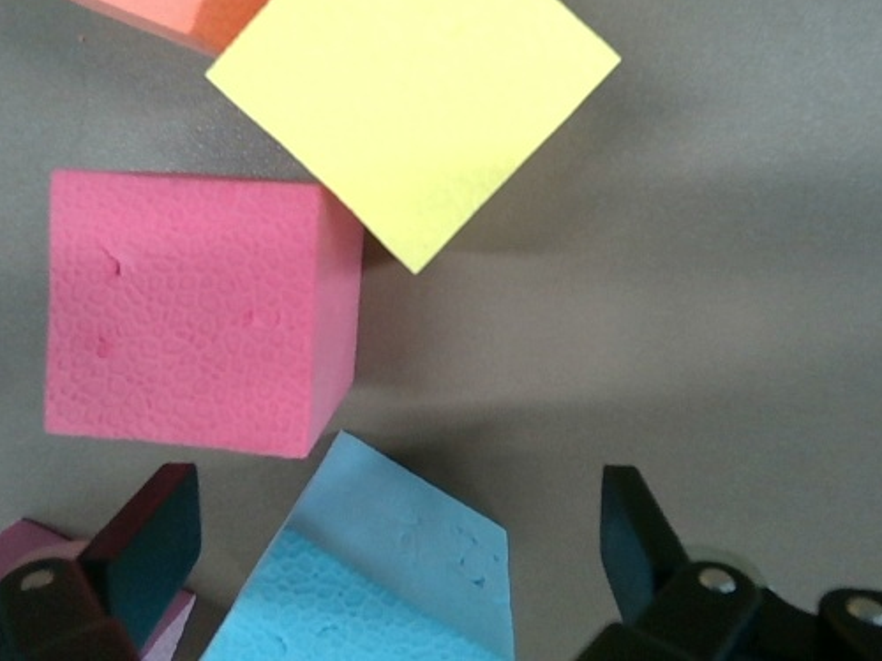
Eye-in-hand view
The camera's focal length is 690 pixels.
[INFO] wrist-cam fingertip alignment to the light blue cube @ [378, 563]: left: 4 millimetres, down: 9 millimetres
